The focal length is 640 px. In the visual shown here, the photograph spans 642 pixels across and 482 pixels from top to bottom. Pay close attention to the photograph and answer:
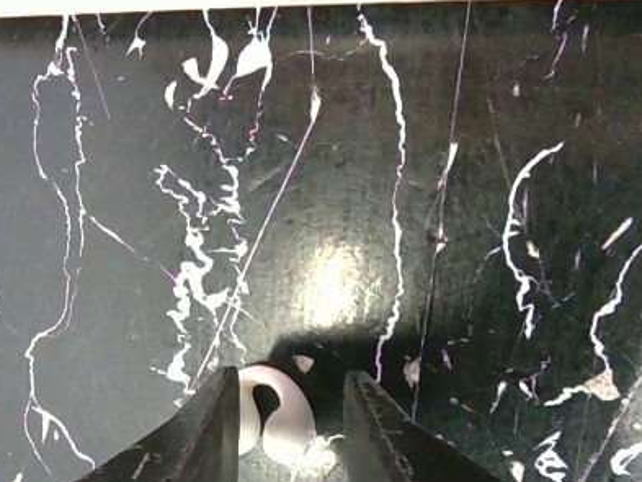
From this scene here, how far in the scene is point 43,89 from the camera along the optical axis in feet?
0.587

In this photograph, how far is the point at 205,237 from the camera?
0.163m

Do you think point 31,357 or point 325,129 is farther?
point 31,357

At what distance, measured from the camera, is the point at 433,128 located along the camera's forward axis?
0.142m

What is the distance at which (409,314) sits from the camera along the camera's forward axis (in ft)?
0.477

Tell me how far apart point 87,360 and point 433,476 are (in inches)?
4.94

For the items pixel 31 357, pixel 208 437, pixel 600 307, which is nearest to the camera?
pixel 208 437

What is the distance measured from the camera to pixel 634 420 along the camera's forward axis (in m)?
0.130

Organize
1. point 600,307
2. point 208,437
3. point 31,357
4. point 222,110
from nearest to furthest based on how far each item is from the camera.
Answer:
point 208,437 < point 600,307 < point 222,110 < point 31,357

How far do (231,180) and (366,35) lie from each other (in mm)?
46

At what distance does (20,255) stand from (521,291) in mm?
140

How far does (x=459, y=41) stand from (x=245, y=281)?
73 millimetres

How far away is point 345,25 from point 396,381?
8.1cm

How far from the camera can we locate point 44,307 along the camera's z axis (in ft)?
0.600

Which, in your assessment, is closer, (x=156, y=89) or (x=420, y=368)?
(x=420, y=368)

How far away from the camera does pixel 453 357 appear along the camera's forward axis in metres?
0.142

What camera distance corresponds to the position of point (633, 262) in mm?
129

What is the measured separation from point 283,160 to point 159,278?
4.7 centimetres

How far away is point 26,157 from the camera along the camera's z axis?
0.598 ft

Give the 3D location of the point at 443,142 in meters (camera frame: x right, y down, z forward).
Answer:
(0.026, -0.021, 0.142)

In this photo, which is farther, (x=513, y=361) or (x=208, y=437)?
(x=513, y=361)

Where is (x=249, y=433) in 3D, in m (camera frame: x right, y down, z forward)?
(-0.018, 0.047, 0.152)

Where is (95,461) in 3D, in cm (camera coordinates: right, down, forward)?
(-6.6, 6.4, 17.9)
